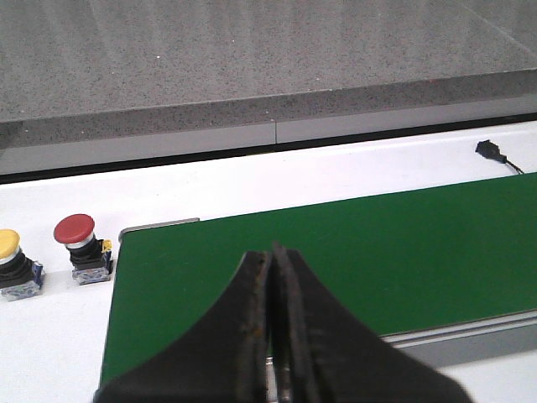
Set the gripper width for the red button located at x=75, y=227: how wide is it? Measure in cm. Just the number.
Answer: 3.8
